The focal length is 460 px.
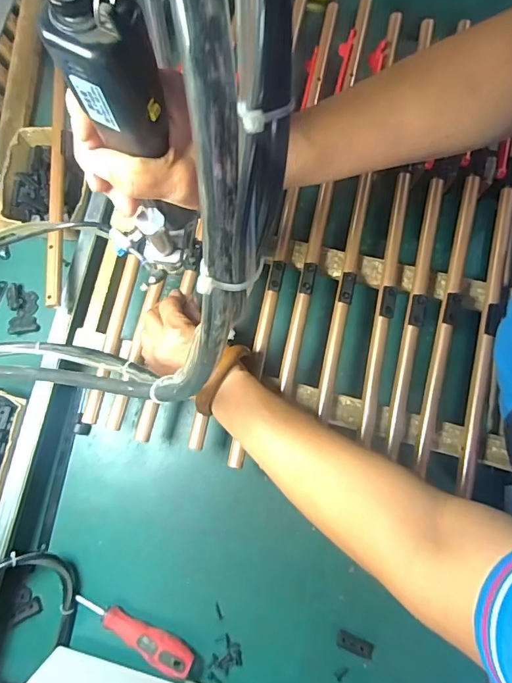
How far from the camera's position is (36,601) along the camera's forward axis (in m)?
0.521

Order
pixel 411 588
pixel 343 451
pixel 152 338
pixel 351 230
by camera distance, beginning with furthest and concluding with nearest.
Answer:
pixel 351 230
pixel 152 338
pixel 343 451
pixel 411 588

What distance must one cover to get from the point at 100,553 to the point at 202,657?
156mm

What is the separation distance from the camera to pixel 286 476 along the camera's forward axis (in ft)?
1.255

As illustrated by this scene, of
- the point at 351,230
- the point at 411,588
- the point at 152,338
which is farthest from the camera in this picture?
the point at 351,230

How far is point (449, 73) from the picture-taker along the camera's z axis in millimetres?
289

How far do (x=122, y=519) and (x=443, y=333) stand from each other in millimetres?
418

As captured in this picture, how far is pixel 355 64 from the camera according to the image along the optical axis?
54.8 centimetres

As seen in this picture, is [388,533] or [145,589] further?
[145,589]

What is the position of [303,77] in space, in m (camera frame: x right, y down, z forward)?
(0.066, -0.370, 0.617)

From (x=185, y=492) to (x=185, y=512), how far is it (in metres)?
0.022

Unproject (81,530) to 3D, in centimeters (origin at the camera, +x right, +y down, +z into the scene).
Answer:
(-20.1, 21.4, 53.2)

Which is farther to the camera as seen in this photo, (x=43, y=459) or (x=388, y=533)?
(x=43, y=459)

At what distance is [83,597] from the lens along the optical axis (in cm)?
51.6

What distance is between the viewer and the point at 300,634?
518 mm

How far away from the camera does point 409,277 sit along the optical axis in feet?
1.741

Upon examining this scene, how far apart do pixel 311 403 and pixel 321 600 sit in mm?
218

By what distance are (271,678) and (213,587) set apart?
10.7 centimetres

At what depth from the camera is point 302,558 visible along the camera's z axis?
53.9 centimetres

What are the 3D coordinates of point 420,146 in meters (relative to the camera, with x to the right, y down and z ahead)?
(0.113, -0.135, 0.311)

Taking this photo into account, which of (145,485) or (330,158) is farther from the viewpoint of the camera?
(145,485)

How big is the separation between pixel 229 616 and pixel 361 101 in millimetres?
524

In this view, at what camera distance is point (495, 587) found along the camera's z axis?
255mm
